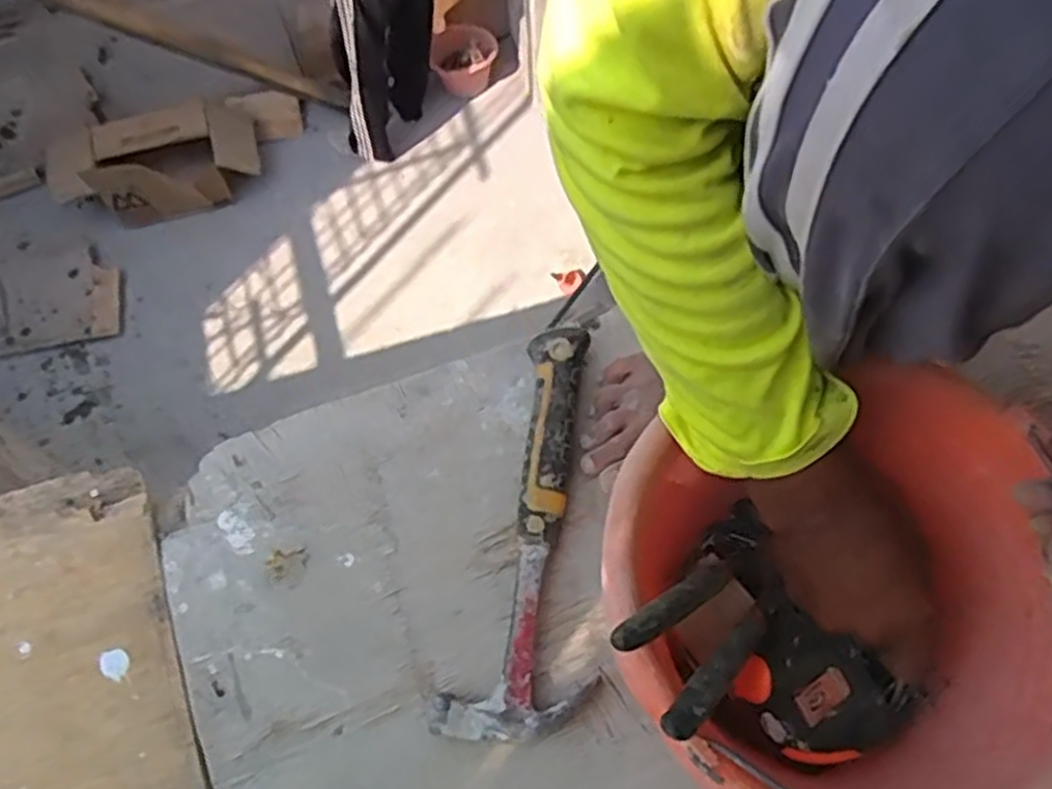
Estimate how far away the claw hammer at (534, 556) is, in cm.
54.6
